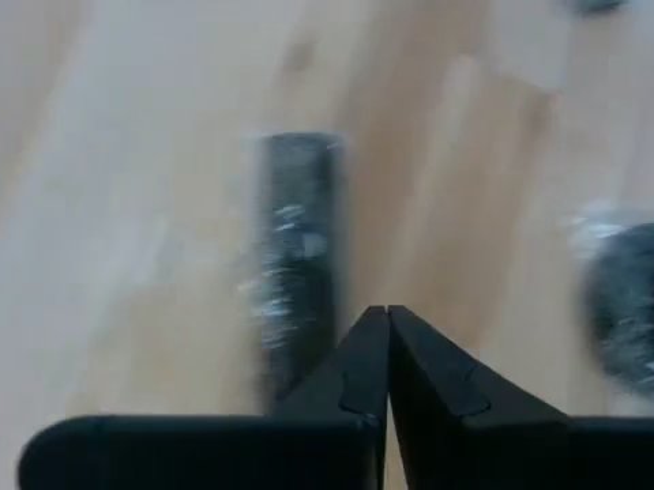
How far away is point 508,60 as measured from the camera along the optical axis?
0.580 feet

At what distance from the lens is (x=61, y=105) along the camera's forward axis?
0.153 metres

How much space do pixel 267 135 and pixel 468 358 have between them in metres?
0.115

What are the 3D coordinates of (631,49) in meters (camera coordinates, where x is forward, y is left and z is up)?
(0.185, -0.134, 0.086)

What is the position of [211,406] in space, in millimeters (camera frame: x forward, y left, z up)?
(152, 39, -55)

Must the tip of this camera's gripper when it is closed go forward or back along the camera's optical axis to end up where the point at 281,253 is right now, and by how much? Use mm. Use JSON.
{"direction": "forward", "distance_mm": 50}

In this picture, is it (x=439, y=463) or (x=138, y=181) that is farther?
(x=138, y=181)

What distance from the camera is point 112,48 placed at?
0.157m

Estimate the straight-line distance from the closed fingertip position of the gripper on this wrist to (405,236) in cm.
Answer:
6.3

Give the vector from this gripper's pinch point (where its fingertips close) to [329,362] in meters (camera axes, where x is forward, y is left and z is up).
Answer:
(-0.035, 0.016, 0.000)

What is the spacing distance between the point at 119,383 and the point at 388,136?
0.128 meters

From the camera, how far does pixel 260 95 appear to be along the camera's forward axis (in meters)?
0.162

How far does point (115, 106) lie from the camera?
6.12 inches

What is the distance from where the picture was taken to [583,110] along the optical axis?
0.590ft

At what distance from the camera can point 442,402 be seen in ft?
0.203

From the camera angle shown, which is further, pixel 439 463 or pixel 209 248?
pixel 209 248

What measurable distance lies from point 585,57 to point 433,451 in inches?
7.33

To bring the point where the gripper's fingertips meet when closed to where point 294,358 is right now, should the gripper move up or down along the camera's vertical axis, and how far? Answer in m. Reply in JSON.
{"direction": "down", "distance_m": 0.020}

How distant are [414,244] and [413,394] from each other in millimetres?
95

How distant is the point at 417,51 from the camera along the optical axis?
0.172m

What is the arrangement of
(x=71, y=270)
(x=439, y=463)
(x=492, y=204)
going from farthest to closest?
(x=492, y=204)
(x=71, y=270)
(x=439, y=463)

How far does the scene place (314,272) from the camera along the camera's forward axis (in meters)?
0.160

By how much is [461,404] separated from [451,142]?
13.1 cm

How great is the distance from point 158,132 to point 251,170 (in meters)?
0.034

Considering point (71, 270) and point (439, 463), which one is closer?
point (439, 463)

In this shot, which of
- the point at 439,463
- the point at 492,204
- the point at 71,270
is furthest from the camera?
the point at 492,204

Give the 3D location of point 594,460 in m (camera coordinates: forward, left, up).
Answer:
(0.034, -0.021, -0.017)
